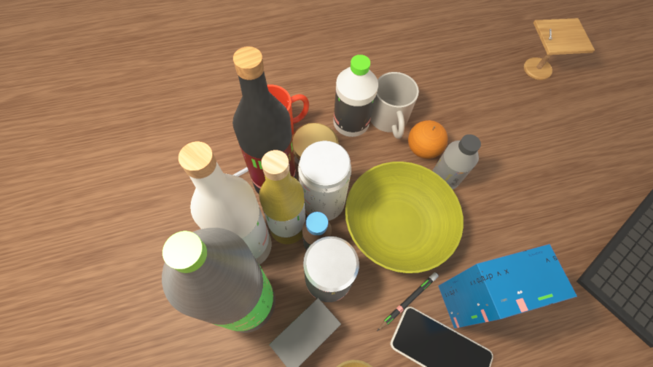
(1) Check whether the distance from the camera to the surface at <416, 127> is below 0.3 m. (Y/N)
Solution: N
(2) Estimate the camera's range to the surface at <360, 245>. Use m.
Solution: 0.578 m
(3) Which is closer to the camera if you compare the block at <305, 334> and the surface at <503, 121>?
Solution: the block at <305, 334>
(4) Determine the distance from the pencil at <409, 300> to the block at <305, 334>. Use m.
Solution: 0.171 m
